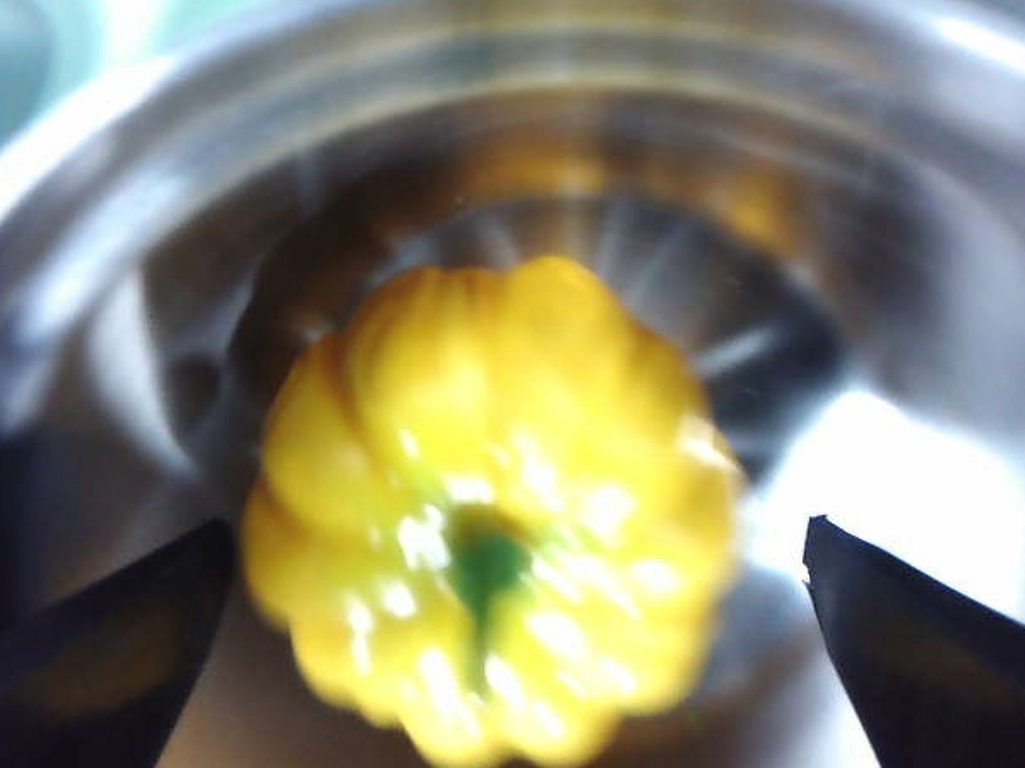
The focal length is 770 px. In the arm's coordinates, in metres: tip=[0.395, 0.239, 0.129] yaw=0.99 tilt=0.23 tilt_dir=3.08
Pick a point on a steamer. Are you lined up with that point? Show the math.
Steamer: pixel (471, 21)
Spot straight below the gripper: (523, 543)
Gap right in the image ≈ -0.016 m
Gap up in the image ≈ 0.089 m
Image right, in the arm's axes = (cos(yaw), sin(yaw)) = (cos(0.99), sin(0.99)) = (0.549, 0.836)
Image up, in the arm's axes = (-sin(yaw), cos(yaw)) = (-0.836, 0.549)
Move = gap right × image right + gap up × image up = -0.016 × (0.549, 0.836) + 0.089 × (-0.836, 0.549) = (-0.083, 0.035) m
Target = tip + move = (0.395, 0.239) + (-0.083, 0.035) = (0.312, 0.274) m
Length of the move = √((-0.083)² + 0.035²) = 0.090 m
Lined up (within 0.02 m)? 0.090 ≥ 0.02, so no
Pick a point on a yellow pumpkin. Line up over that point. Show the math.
Yellow pumpkin: pixel (495, 498)
Spot straight below the gripper: (523, 543)
Gap right in the image ≈ -0.004 m
Gap up in the image ≈ 0.009 m
Image right, in the arm's axes = (cos(yaw), sin(yaw)) = (cos(0.99), sin(0.99)) = (0.549, 0.836)
Image up, in the arm's axes = (-sin(yaw), cos(yaw)) = (-0.836, 0.549)
Move = gap right × image right + gap up × image up = -0.004 × (0.549, 0.836) + 0.009 × (-0.836, 0.549) = (-0.010, 0.002) m
Target = tip + move = (0.395, 0.239) + (-0.010, 0.002) = (0.385, 0.241) m
Length of the move = √((-0.010)² + 0.002²) = 0.010 m
Already lined up (within 0.02 m)? 0.010 < 0.02, so yes
